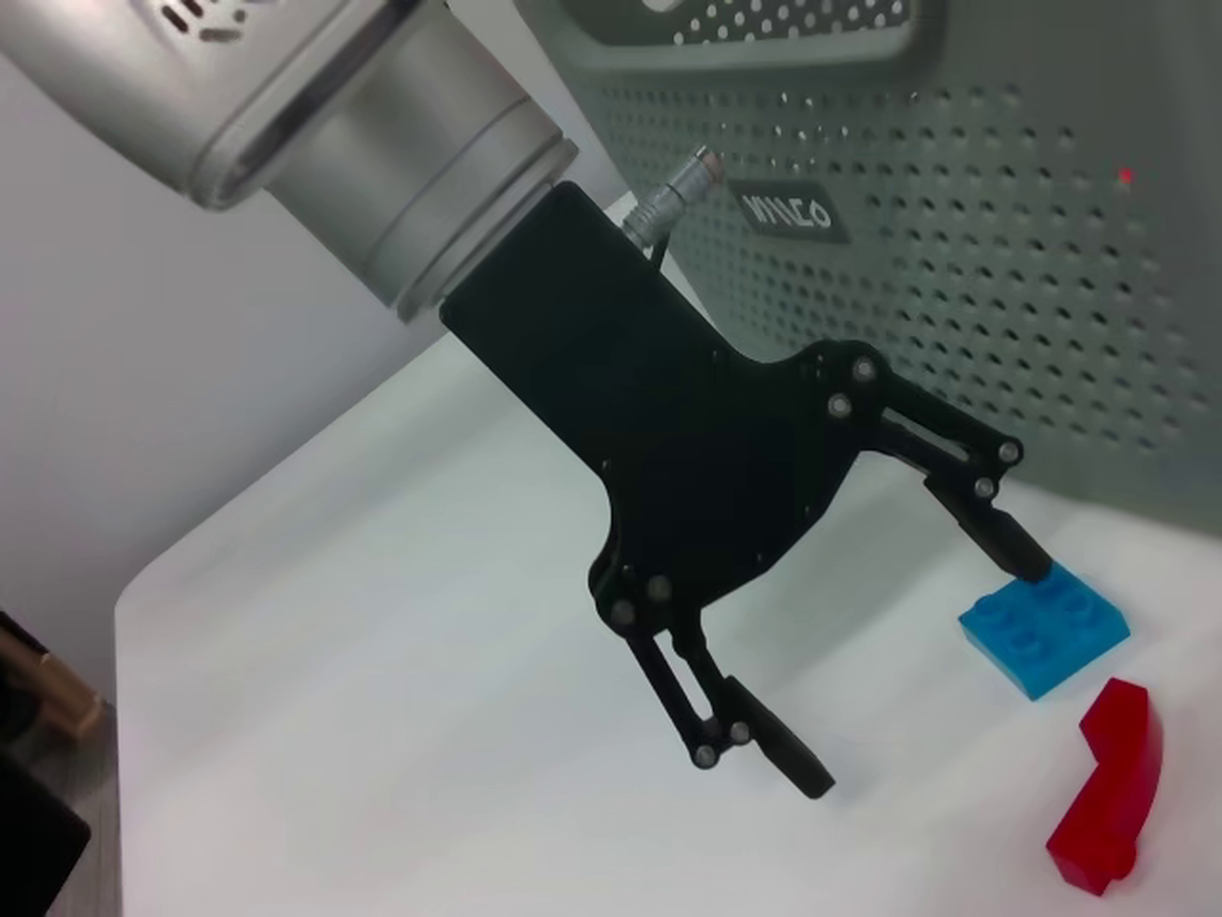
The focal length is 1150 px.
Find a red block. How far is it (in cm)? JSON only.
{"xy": [1093, 845], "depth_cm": 25.4}
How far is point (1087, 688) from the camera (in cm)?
29.7
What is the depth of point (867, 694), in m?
0.33
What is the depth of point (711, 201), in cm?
39.0
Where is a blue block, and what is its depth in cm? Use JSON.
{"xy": [1051, 629], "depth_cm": 30.4}
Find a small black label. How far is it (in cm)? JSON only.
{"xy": [778, 209], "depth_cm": 35.2}
